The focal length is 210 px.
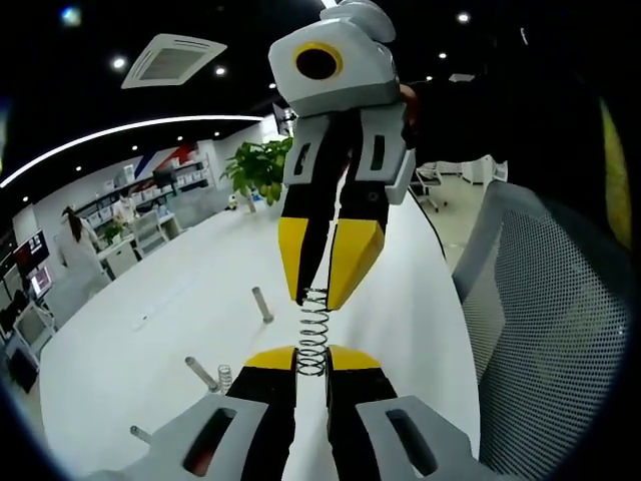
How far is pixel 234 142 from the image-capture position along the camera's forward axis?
6159 mm

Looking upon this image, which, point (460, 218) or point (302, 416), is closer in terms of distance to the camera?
point (302, 416)

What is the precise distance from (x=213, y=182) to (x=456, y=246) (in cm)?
654.0

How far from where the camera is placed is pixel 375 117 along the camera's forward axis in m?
0.110

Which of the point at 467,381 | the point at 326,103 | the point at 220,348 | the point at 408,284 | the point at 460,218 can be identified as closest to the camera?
the point at 326,103

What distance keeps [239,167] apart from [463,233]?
2500mm

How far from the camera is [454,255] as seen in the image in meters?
1.814

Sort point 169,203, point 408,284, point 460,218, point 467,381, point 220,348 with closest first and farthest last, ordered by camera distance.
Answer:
point 467,381
point 220,348
point 408,284
point 169,203
point 460,218

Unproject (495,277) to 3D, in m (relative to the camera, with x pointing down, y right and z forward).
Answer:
(0.038, 0.241, 0.207)

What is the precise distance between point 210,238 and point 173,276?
0.288 m

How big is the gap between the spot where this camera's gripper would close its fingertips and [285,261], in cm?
5.6

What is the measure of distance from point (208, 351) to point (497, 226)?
0.444 meters

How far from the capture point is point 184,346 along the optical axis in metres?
0.263

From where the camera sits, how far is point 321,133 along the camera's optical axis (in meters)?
0.127

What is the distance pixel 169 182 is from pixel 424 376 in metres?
4.605

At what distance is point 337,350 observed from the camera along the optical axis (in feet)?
0.321

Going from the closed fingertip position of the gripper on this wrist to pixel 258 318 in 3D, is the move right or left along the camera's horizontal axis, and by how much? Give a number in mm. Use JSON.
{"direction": "left", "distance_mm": 91}

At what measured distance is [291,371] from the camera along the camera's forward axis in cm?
7.9

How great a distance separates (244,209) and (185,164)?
18.841ft

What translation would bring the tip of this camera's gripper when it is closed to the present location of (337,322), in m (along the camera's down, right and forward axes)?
(0.038, 0.025, 0.153)

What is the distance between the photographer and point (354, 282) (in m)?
0.101

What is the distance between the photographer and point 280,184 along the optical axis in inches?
30.77

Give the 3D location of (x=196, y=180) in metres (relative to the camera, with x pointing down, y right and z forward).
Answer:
(-2.034, -3.546, 5.381)

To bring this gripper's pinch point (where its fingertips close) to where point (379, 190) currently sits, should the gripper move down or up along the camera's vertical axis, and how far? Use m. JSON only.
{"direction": "up", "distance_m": 0.088}

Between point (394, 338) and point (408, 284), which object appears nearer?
point (394, 338)

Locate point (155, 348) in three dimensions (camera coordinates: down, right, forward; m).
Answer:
(0.172, -0.278, 0.260)

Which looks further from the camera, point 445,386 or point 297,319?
point 297,319
